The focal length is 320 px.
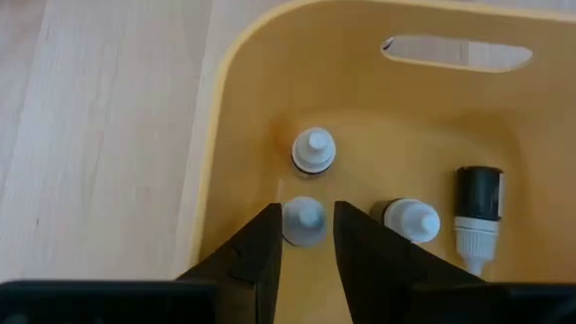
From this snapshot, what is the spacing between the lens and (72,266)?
6.22 inches

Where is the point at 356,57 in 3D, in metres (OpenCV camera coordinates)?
(0.025, -0.038, 0.118)

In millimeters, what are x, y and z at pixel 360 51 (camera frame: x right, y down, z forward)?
(26, -39, 114)

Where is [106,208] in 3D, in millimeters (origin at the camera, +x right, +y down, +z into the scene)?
(-93, 24, 162)

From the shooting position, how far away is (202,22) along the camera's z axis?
175 millimetres

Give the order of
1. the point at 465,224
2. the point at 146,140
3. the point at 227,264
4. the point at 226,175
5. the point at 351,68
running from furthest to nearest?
the point at 146,140, the point at 465,224, the point at 351,68, the point at 226,175, the point at 227,264

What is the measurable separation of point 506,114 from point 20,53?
0.249m

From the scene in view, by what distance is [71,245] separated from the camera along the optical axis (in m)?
0.160

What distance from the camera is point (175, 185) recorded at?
0.536ft

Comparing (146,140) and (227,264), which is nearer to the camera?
(227,264)

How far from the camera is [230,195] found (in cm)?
10.3

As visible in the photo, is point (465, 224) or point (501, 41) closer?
point (501, 41)

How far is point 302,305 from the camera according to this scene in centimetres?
15.3

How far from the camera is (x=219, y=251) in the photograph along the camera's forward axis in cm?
6.9

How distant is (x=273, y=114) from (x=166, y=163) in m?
0.067

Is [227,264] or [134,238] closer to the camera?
[227,264]

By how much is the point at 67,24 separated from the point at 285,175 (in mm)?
150

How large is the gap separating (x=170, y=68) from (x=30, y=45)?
0.268ft

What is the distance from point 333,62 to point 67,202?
14.9cm

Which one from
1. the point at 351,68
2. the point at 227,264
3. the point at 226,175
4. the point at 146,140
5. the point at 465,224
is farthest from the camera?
the point at 146,140

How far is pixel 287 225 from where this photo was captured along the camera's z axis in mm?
120

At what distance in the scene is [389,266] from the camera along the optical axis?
0.214ft
